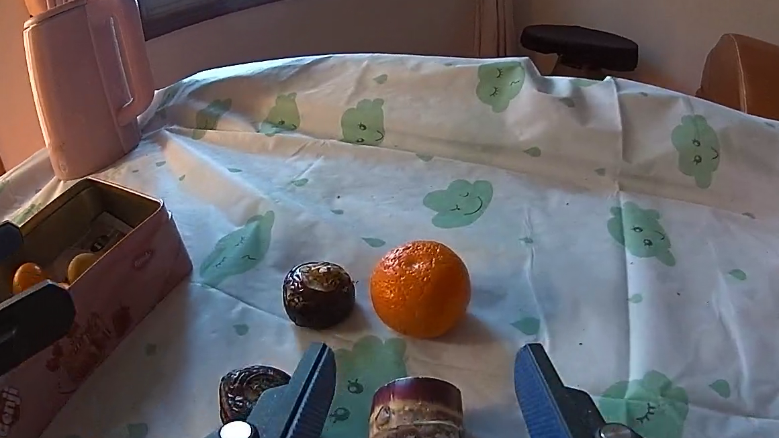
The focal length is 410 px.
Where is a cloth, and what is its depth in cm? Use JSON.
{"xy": [620, 226], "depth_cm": 24.8}
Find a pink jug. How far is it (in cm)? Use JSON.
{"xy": [90, 78], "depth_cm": 32.7}
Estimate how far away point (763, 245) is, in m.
0.226
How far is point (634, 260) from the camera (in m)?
0.221
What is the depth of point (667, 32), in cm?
172.5
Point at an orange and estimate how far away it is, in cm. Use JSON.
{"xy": [419, 286], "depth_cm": 17.5}
